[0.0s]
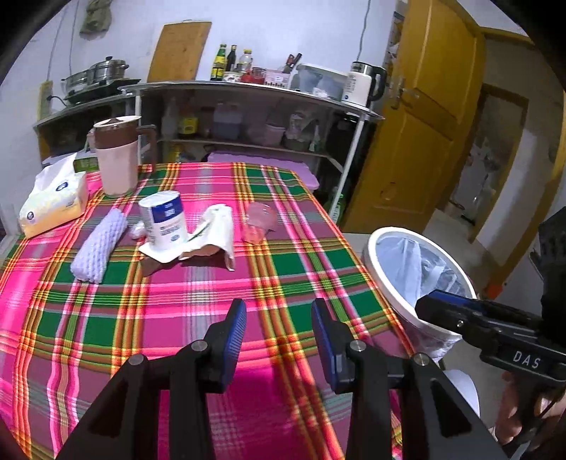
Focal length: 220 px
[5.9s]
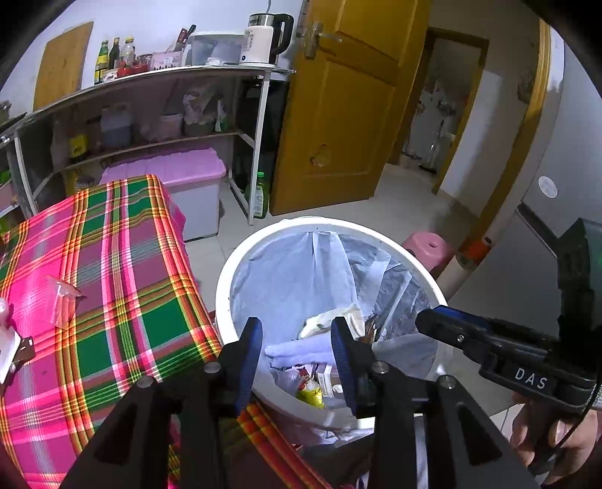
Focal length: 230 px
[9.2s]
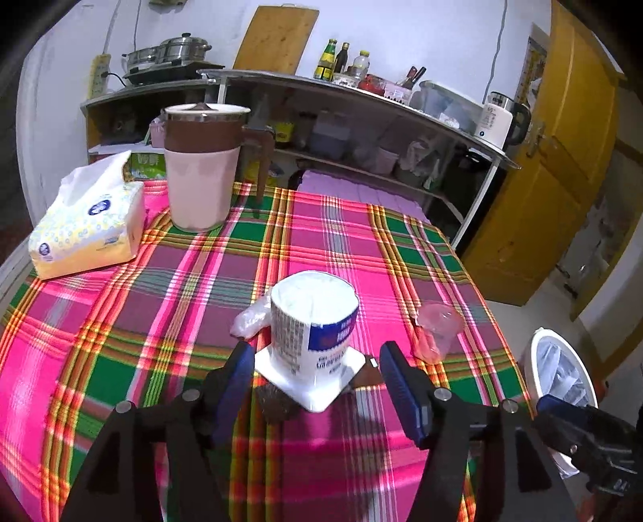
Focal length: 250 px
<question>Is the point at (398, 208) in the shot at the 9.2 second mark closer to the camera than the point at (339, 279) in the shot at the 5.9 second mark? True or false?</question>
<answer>False</answer>
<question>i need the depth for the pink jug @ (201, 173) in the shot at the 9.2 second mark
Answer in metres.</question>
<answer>0.204m</answer>
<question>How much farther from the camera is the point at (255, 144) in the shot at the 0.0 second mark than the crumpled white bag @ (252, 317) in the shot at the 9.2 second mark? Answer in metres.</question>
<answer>0.927m</answer>
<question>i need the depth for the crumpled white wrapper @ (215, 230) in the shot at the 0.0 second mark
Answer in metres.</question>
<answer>0.218m</answer>
